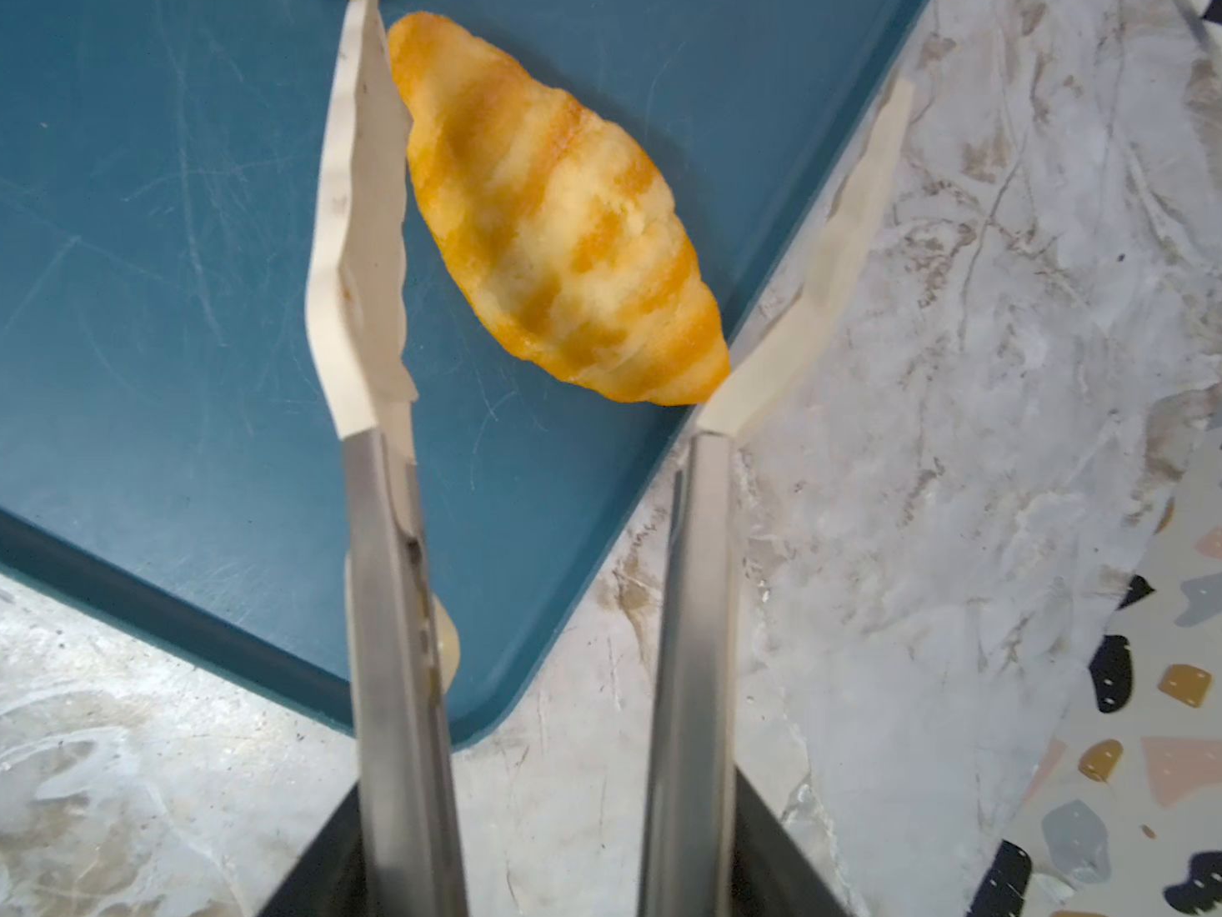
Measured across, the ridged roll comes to 6.5 centimeters.
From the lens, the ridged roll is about 15.3 centimeters away.
